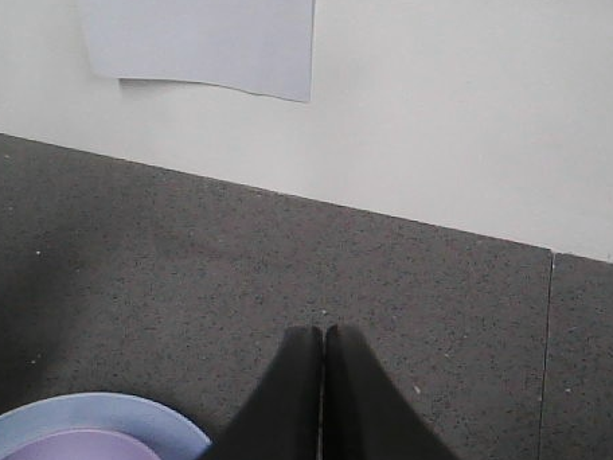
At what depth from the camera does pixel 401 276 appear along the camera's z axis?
0.59 metres

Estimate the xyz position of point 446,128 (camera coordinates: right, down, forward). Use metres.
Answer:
(0.122, -0.088, 0.573)

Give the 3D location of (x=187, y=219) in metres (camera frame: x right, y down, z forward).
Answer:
(-0.116, -0.010, 0.656)

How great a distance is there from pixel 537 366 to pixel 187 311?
0.29 m

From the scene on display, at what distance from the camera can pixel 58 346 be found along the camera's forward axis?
0.54 m

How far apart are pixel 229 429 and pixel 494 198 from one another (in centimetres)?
55.1

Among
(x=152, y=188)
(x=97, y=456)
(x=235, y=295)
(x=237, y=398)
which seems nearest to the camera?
(x=97, y=456)

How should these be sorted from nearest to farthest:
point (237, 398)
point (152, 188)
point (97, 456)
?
point (97, 456)
point (237, 398)
point (152, 188)

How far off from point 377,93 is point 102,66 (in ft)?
0.86

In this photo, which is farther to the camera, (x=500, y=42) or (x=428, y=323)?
(x=428, y=323)

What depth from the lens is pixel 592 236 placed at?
1.942ft

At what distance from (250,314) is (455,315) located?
172 mm

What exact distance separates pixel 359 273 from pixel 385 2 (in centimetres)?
23.3

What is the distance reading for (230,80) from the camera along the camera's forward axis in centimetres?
61.4

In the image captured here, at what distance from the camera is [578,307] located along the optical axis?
564 mm

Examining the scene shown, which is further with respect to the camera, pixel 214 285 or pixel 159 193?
pixel 159 193

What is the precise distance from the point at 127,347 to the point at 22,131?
0.35 metres

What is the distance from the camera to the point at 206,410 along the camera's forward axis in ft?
1.62

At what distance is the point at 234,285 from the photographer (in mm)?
589

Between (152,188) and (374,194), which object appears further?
(152,188)

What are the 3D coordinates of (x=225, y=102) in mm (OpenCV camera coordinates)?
(-77, -122, 638)

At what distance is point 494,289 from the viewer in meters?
0.58

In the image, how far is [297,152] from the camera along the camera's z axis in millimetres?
646
